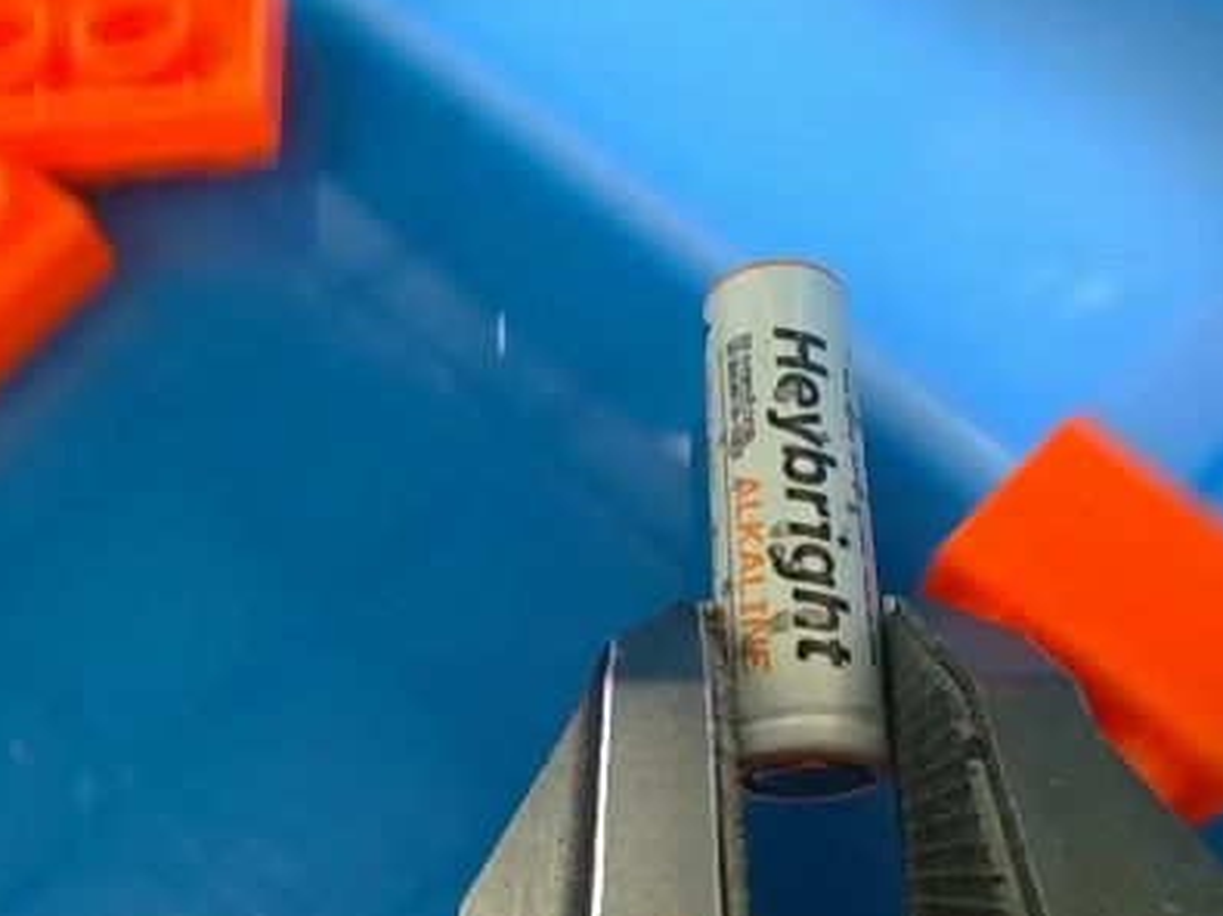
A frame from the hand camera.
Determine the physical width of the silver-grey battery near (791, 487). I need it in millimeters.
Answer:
13 millimeters
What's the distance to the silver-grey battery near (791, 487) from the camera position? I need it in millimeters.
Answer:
101 millimeters
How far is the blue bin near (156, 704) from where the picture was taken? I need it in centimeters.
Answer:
11.6 centimeters
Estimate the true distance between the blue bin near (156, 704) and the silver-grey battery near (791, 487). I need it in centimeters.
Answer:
6.3 centimeters
